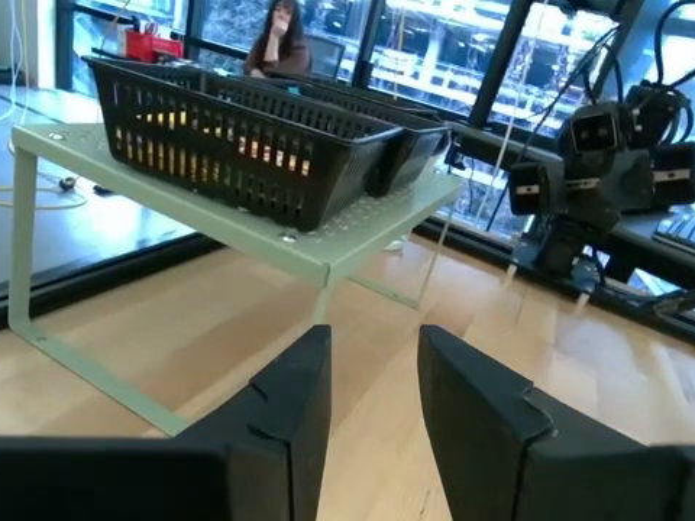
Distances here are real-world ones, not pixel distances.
How much distance lies between pixel x=594, y=349 and pixel x=232, y=375, point to point?
Answer:
0.438 m
Measure the straight-line distance from pixel x=501, y=49 to pixel x=47, y=343.
Answer:
1.155 m
From the camera, how far is pixel x=466, y=446?
Answer:
0.078 m
Depth ordering question: pixel x=501, y=49 in front of pixel x=47, y=343 relative to the camera? Return a boolean.
Answer:
false
